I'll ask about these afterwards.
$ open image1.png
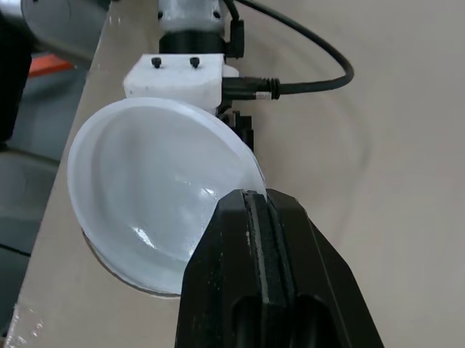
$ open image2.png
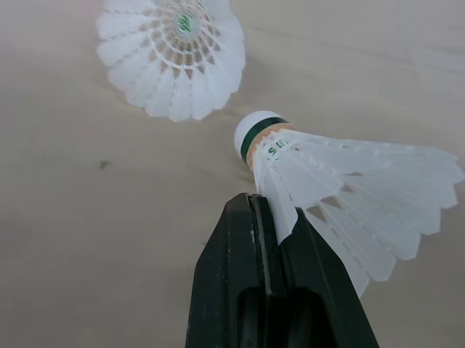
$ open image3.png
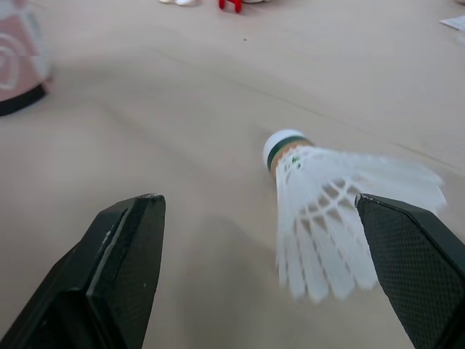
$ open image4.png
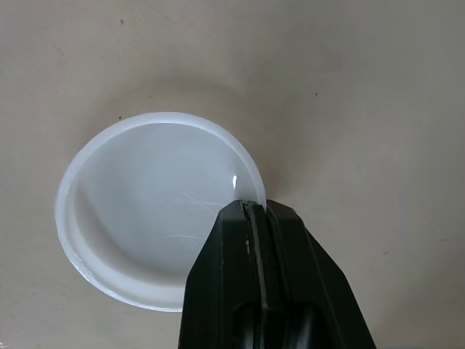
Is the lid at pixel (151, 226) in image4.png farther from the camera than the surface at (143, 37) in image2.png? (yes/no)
no
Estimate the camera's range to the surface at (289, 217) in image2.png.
7.2 centimeters
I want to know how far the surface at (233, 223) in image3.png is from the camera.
12.6 centimeters
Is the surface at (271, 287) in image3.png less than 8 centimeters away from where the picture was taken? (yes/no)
no
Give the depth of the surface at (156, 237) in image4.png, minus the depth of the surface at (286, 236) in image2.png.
3.5 centimeters
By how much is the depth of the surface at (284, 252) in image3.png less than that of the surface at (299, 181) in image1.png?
12.9 centimeters
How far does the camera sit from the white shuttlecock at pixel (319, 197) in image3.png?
12.3 centimeters
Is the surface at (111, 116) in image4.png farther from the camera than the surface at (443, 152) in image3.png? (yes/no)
no
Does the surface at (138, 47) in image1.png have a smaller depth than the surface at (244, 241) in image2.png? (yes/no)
no
